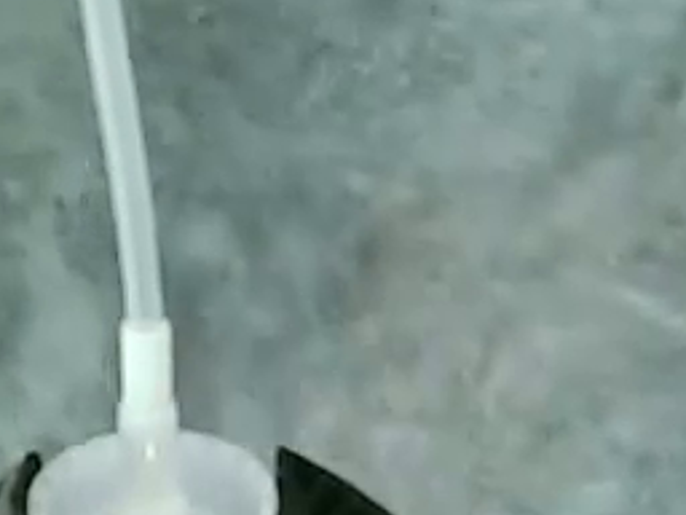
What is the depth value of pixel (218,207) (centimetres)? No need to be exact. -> It's roughly 13 centimetres from the lens.
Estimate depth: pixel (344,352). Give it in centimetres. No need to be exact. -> Maybe 13 centimetres.
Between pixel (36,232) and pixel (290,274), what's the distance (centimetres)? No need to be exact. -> I get 3 centimetres.
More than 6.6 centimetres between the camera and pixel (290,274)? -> Yes.
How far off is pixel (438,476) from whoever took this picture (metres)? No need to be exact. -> Close to 0.14 metres.
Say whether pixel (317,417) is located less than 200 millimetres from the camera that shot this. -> Yes.
